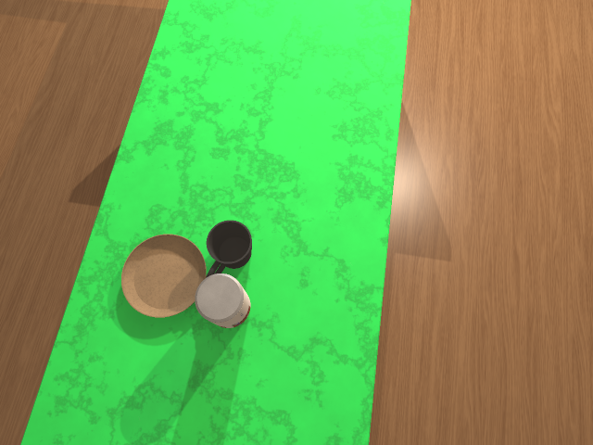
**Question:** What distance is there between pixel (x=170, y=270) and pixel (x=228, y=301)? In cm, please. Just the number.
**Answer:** 17.5

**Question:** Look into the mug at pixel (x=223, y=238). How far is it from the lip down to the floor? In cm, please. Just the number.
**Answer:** 6.7

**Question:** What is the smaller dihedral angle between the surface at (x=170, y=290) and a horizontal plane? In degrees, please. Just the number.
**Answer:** 0

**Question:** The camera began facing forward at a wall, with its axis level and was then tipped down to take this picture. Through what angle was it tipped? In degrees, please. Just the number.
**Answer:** 71

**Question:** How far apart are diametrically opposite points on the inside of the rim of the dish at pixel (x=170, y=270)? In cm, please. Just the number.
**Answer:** 14.5

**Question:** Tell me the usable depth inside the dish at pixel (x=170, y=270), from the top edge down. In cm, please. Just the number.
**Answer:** 1.7

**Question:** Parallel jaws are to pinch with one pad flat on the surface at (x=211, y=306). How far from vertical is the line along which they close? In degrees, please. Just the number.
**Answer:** 0

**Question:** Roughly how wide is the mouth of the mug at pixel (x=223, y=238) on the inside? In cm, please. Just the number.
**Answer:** 7.0

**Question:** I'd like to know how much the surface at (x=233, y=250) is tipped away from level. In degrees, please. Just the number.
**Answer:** 0

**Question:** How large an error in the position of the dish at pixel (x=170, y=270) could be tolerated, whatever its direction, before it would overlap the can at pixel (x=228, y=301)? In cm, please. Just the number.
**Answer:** 1.5

